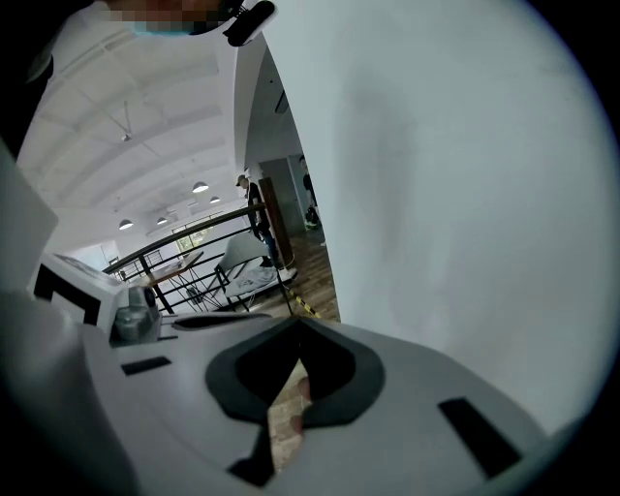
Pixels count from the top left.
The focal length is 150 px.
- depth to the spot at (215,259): 1.5 m
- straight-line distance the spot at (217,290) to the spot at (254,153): 3.6 m
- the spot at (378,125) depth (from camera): 0.2 m
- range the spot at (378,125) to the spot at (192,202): 7.3 m
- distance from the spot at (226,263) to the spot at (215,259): 0.4 m
